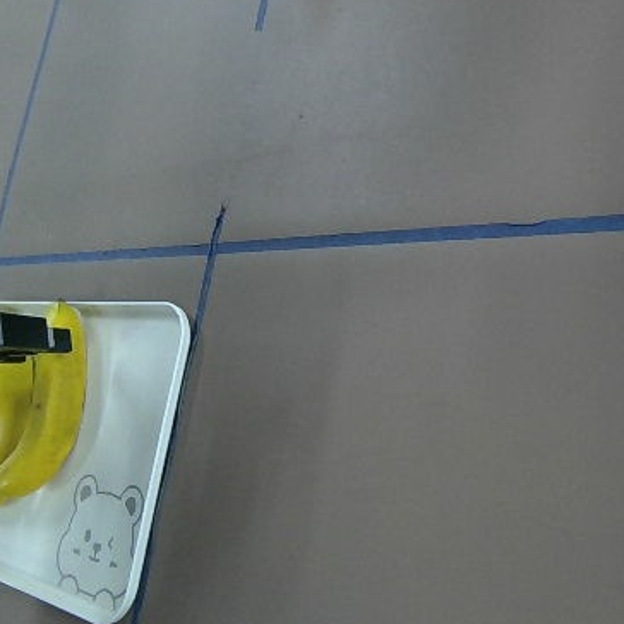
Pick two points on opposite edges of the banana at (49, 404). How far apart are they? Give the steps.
Actual span ≈ 17.2 cm
Edge pixels: (7, 500), (83, 329)
Span in pixels = √((83 - 7)² + (500 - 329)²) = 187 px
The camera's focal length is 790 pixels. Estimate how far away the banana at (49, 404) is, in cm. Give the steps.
Distance from the camera = focal length × actual span / span in pixels = 790 × 17.2 / 187 = 72.7 cm
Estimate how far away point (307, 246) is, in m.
0.608
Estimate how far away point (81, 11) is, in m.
0.926
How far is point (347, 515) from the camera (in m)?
0.525
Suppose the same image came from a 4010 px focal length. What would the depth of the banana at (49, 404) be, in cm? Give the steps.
Distance from the camera = focal length × actual span / span in pixels = 4010 × 17.2 / 187 = 368.8 cm
